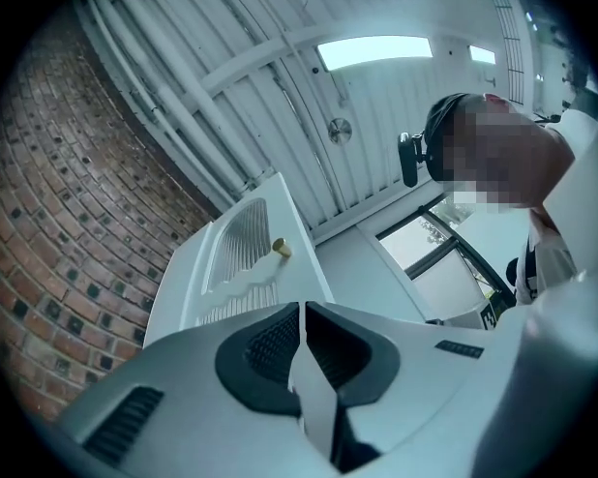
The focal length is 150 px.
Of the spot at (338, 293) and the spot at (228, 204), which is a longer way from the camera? spot at (338, 293)
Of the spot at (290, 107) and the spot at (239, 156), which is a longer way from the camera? spot at (290, 107)
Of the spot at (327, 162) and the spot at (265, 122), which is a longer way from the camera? spot at (327, 162)
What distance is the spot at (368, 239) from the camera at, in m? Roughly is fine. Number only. 1.61
